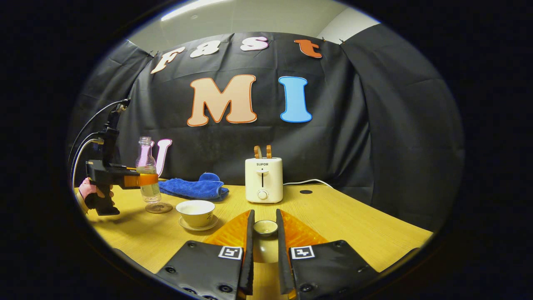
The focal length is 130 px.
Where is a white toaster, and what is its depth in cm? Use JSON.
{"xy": [263, 169], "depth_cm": 43.0}
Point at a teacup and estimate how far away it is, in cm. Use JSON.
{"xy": [195, 209], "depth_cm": 25.6}
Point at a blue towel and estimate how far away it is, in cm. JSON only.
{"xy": [204, 190], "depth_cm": 44.7}
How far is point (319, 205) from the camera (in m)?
0.38
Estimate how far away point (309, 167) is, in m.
0.67
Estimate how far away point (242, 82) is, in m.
0.66
